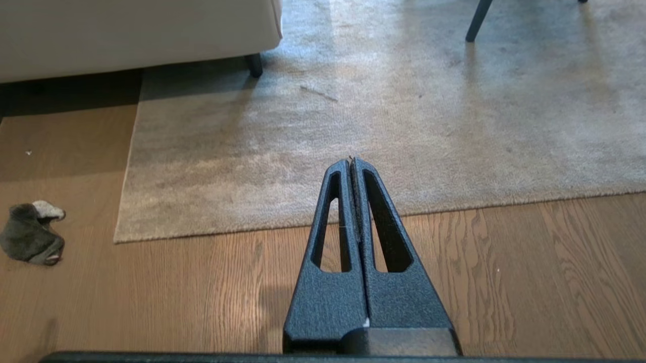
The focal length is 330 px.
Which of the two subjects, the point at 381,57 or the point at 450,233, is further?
the point at 381,57

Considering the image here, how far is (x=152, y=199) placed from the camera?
787mm

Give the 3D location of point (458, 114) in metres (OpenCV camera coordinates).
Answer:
(0.342, -0.181, 0.828)

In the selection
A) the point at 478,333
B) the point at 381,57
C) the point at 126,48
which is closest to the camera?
the point at 478,333

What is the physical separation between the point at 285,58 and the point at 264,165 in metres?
0.345

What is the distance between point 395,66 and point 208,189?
601 millimetres

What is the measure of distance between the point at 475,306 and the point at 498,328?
0.056m

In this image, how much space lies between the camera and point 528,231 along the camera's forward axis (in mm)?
708

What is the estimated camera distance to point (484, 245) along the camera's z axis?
701 mm

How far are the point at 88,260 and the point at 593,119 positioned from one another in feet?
4.150

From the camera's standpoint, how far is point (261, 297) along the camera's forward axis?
691 millimetres

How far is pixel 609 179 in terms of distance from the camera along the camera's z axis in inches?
29.29

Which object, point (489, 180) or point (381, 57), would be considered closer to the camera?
point (489, 180)

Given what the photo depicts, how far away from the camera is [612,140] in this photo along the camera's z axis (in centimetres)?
78.0

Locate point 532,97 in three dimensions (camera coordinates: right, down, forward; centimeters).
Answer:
(53.9, -22.8, 83.6)

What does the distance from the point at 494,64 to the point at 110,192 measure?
1.065 m

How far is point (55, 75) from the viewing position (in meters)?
0.772

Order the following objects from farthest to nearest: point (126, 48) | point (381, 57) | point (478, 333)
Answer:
1. point (381, 57)
2. point (126, 48)
3. point (478, 333)

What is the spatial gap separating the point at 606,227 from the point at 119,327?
3.530ft

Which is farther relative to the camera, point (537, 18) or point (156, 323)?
point (537, 18)

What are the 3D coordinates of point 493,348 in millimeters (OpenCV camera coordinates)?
(313, 303, 599)

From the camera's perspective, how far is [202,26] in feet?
2.248

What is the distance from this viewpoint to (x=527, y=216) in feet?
2.365
